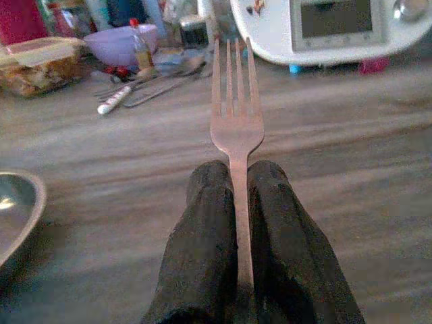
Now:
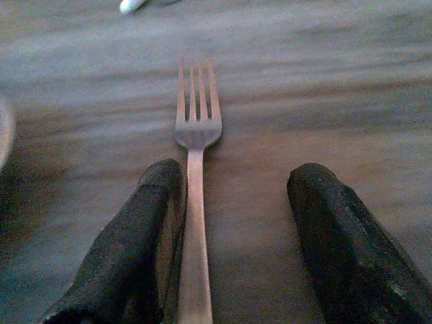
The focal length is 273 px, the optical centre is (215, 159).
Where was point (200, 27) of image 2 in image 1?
[151, 122]
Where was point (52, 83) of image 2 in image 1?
[46, 167]
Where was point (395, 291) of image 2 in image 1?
on the gripper
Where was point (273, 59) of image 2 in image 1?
[194, 142]
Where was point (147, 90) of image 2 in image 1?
[111, 167]
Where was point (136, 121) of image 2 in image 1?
[102, 187]
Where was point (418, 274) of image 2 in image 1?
on the gripper
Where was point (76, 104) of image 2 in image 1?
[63, 180]
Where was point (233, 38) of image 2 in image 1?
[171, 129]
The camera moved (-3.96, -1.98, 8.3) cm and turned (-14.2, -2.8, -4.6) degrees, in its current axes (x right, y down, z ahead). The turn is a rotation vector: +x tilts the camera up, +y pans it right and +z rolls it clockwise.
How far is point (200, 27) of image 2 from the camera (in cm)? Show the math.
Match in image 1: (151, 122)
Lens distortion: small
Without the rotation = (151, 122) rotated by (14.2, 2.8, 4.6) degrees = (167, 45)
Shift in x = 167 - 200 = -33 px
Pixels from centre = 167 - 215 = -48 px
Depth = (focal length * move right - pixels from centre * move ahead) / shift = (273 * (-3.96) - (-48) * 8.3) / (-33) = (-1081.08 - (-398.4)) / (-33) = -682.68 / (-33) = 20.7 cm
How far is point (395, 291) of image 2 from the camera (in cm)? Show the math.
Match in image 1: it moves with the camera, so can't triangulate
Estimated depth: about 5.3 cm
